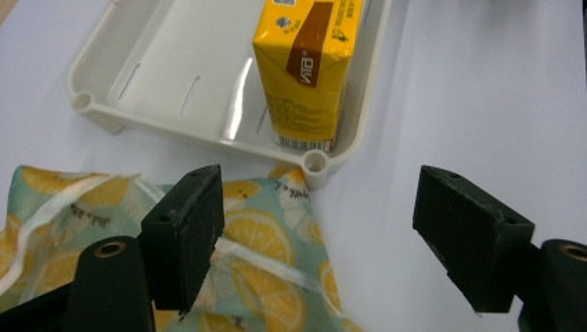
Depth-wise, the spot at [493, 141] or the spot at [522, 291]: which comes first?
The spot at [522, 291].

Where along the depth axis is the spot at [560, 195], counting from the camera, in centimetres?
20.0 cm.

Between the spot at [518, 148] and the spot at [220, 282], which is at greater depth?
The spot at [518, 148].

Depth of the spot at [6, 96] from the viewer, in centimetres?
25.2 cm.

Estimate how far the spot at [493, 141] lies from the spot at [6, 96] in the physical scene. Measure in centimetres.
39.0 cm.

Depth reading at the spot at [233, 275], in centimetres?
14.7 cm.

